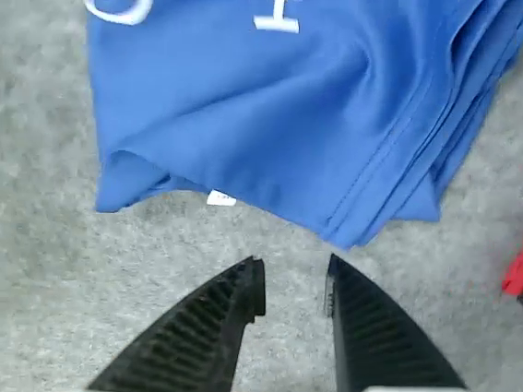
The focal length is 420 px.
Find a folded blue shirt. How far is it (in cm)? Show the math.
Position in the image: (278, 120)
Edge pixels: (96, 124), (481, 124)
Apparent size = 481 - 96 = 385 px
Physical size ≈ 18.0 cm
Distance = focal length × physical size / apparent size = 420 × 18.0 / 385 = 19.6 cm
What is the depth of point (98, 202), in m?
0.21
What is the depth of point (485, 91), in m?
0.19
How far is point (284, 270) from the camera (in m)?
0.24
